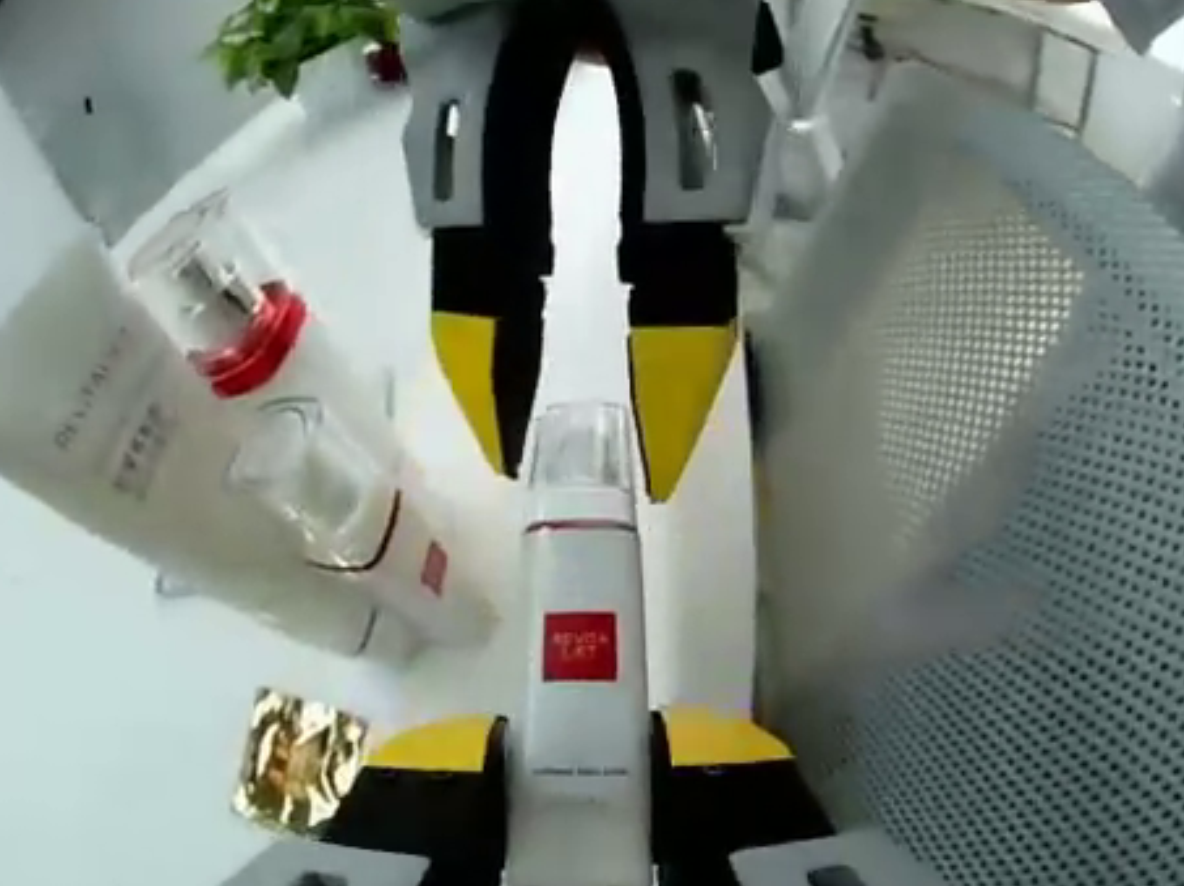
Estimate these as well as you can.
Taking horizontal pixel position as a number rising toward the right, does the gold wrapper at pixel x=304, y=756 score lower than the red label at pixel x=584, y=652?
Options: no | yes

yes

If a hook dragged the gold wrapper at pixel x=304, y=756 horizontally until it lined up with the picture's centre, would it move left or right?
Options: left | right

right

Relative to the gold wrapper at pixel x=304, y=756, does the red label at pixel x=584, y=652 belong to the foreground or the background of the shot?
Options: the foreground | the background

the foreground

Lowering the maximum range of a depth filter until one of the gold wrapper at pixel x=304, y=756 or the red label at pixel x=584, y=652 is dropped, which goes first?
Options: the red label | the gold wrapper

the gold wrapper

